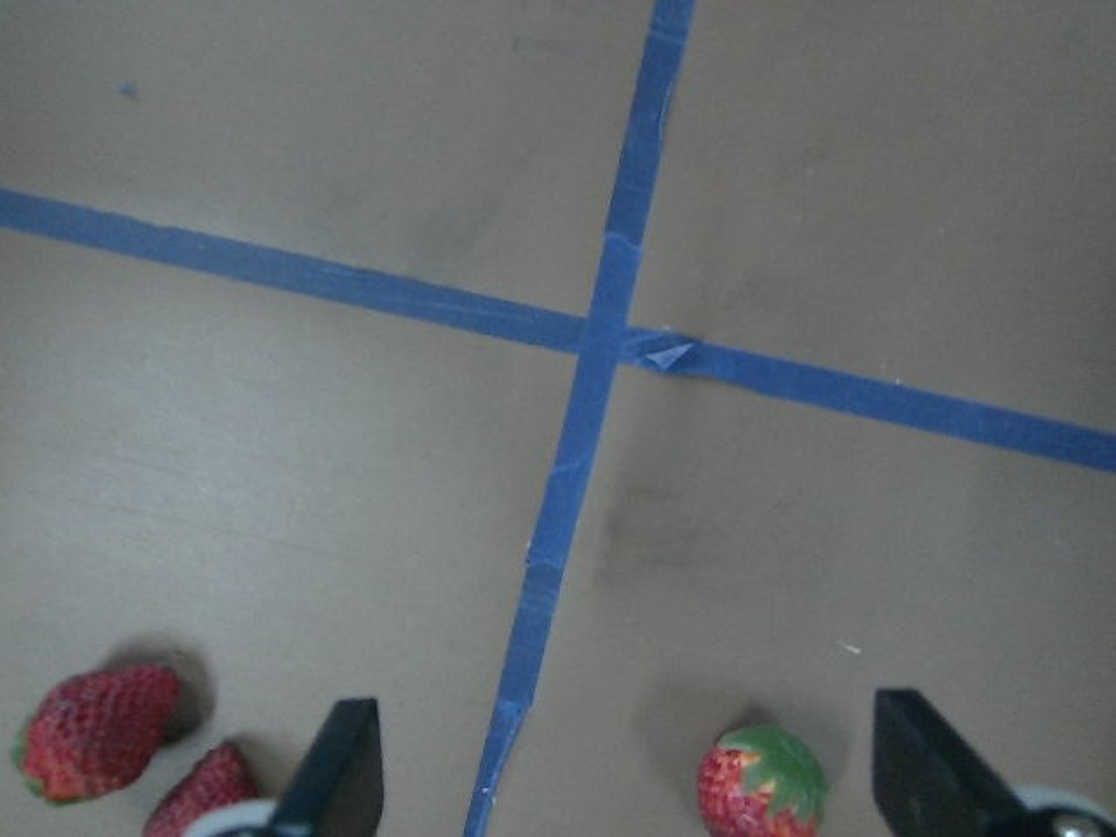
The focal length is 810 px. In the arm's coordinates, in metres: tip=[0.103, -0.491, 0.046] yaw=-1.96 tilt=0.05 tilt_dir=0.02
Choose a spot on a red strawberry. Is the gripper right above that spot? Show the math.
Red strawberry: at (761, 780)
Spot straight below the gripper: (612, 624)
Gap right in the picture ≈ 0.034 m
Gap up in the picture ≈ -0.031 m
Picture right, in the arm's axes = (cos(yaw), sin(yaw)) = (cos(-1.96), sin(-1.96)) = (-0.379, -0.925)
Picture up, in the arm's axes = (-sin(yaw), cos(yaw)) = (0.925, -0.379)
Move = gap right × picture right + gap up × picture up = 0.034 × (-0.379, -0.925) + (-0.031) × (0.925, -0.379) = (-0.042, -0.020) m
Target = tip + move = (0.103, -0.491) + (-0.042, -0.020) = (0.061, -0.511) m
Length of the move = √((-0.042)² + (-0.020)²) = 0.047 m
Lined up (within 0.02 m)? 0.047 ≥ 0.02, so no
